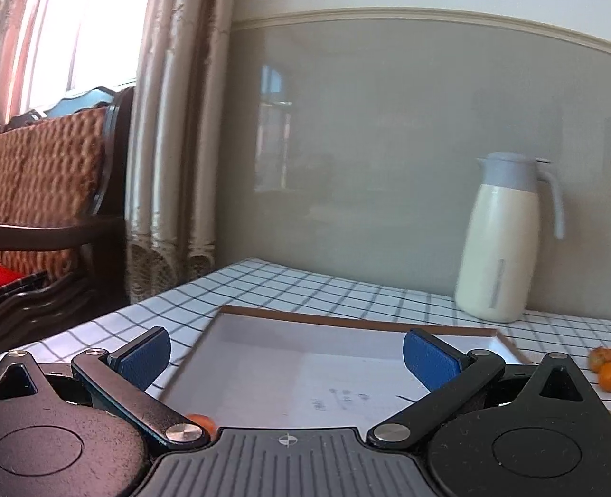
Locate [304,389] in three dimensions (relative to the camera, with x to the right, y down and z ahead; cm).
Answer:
(0.0, 13.5, 32.3)

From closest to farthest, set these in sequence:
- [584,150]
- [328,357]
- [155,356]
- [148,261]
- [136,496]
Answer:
[136,496] < [155,356] < [328,357] < [584,150] < [148,261]

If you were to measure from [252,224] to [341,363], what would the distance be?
18.96 inches

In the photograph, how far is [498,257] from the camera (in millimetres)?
504

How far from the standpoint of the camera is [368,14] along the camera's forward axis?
627 millimetres

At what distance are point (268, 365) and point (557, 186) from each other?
52.2cm

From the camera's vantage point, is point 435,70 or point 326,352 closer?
point 326,352

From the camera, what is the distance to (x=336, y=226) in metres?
0.72

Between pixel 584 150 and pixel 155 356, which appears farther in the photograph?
pixel 584 150

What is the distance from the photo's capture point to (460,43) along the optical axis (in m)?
0.57

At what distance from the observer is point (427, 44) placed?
0.60 meters

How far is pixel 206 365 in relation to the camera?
1.052 feet

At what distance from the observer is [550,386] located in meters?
0.08

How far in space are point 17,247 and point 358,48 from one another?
0.78 metres

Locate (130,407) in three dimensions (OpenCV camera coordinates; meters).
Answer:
(-0.038, 0.035, 0.066)

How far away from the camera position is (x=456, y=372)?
9.9 centimetres

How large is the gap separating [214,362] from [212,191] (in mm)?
484

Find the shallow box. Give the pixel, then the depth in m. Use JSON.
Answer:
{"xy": [336, 326], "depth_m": 0.388}
